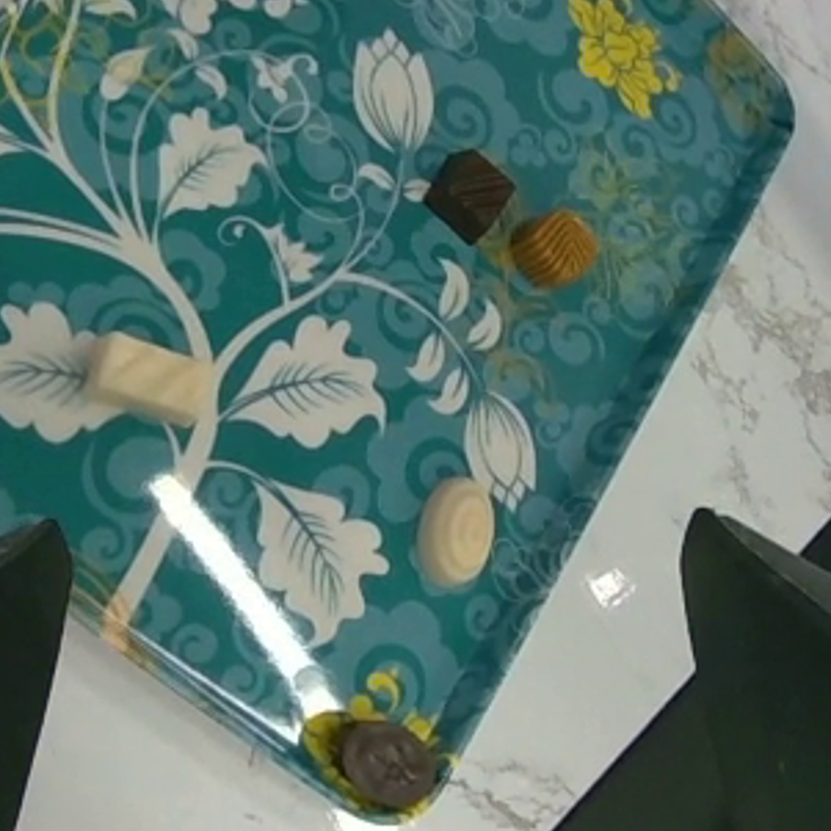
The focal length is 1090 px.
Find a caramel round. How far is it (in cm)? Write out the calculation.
Pixel: (556, 244)
Edge pixels: (525, 276), (583, 218)
Size in the image = sqrt((583 - 525)^2 + (276 - 218)^2) = 82 px
True size: about 3.2 cm
Depth = focal length * true size / size in the image = 1090 * 3.2 / 82 = 42.5 cm
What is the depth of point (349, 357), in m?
0.382
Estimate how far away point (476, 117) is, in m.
0.427
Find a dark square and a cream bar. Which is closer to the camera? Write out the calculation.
Dark square: pixel (467, 191), depth: about 40.1 cm
Cream bar: pixel (147, 379), depth: about 33.3 cm
Compare the depths: 33.3 < 40.1
Closer: cream bar
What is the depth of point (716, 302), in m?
0.474
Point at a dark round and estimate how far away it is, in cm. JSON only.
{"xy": [385, 766], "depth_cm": 34.1}
